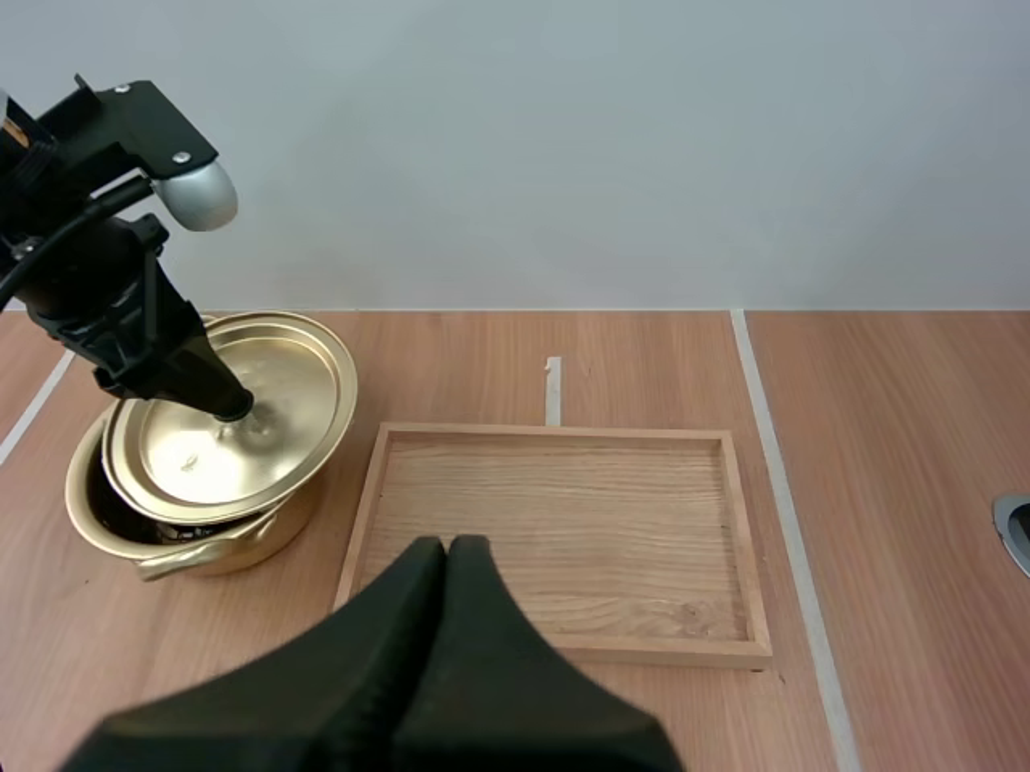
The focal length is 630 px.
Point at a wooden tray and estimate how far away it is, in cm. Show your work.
Pixel: (617, 529)
Opposite edges: (353, 531), (751, 550)
Size in the image = sqrt((751 - 353)^2 + (550 - 531)^2) = 398 px
Physical size ≈ 25.9 cm
Distance from the camera = focal length * physical size / size in the image = 630 * 25.9 / 398 = 41.0 cm
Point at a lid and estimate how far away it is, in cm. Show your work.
Pixel: (187, 467)
Opposite edges: (136, 508), (334, 335)
Size in the image = sqrt((334 - 136)^2 + (508 - 335)^2) = 263 px
Physical size ≈ 16.6 cm
Distance from the camera = focal length * physical size / size in the image = 630 * 16.6 / 263 = 39.8 cm
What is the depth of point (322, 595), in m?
0.415
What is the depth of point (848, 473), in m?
0.451
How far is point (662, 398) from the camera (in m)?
0.506
